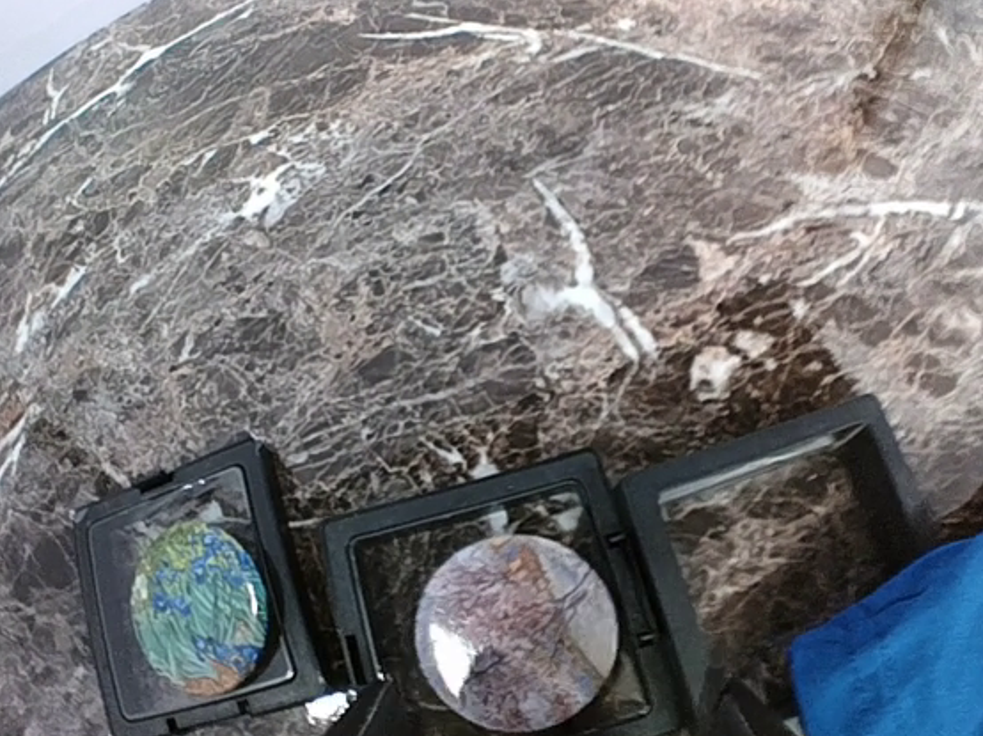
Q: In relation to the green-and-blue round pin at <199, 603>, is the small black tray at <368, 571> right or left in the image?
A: right
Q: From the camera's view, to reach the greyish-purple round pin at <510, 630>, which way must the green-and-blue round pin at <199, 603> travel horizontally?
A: right
